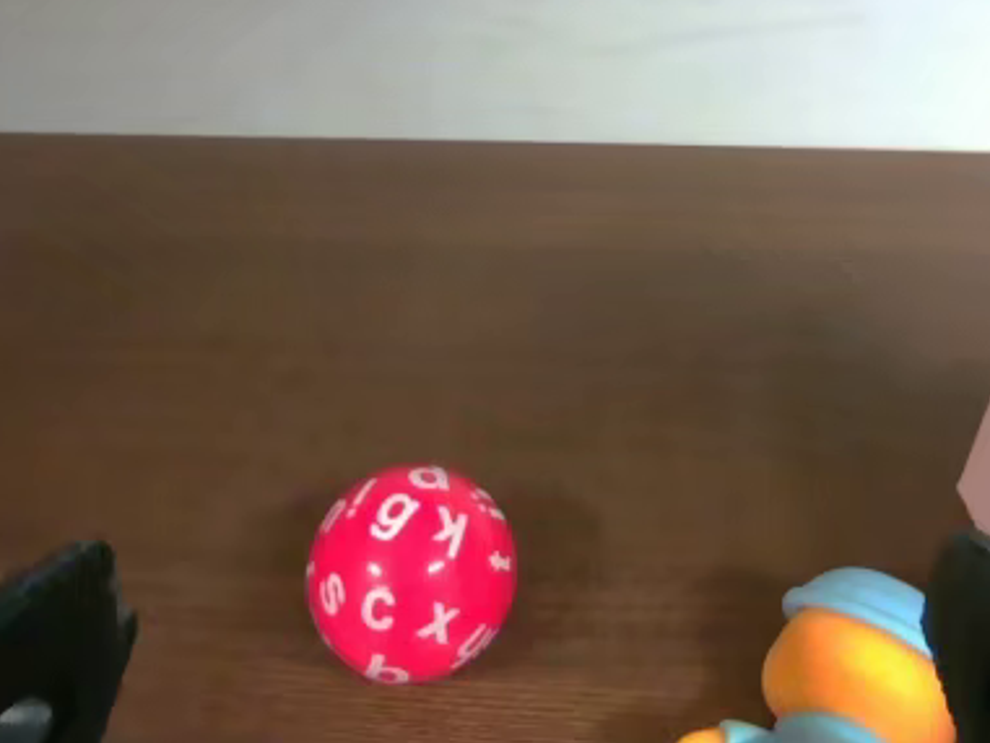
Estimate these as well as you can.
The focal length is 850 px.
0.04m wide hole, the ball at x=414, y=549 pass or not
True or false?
False.
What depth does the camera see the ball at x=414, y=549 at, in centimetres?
23.9cm.
